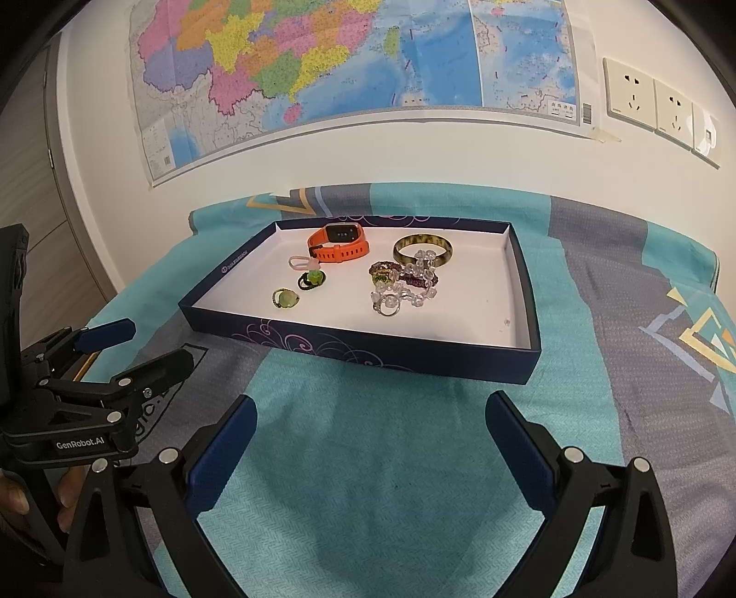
Q: how far away is the spot at (335, 444) from the camera in this shot
[centimeters] Digits only.
A: 14.7
Q: What depth would a depth sensor at the camera report for the spot at (271, 363)? [centimeters] Digits only.
A: 20.0
Q: Which lies at the greater depth: the spot at (589, 237) or the spot at (159, 290)?
A: spot at (159, 290)
Q: With the spot at (486, 246) as zero, what's the depth of the spot at (185, 150)? [centimeters] Digits only.
A: 15.2
Q: Tell me the distance from the viewpoint to the spot at (237, 261). [centimeters] Digits only.
A: 29.8
Q: What's the length of the vector from the spot at (159, 290) to the spot at (589, 237)? [centimeters] Digits only.
A: 61.7
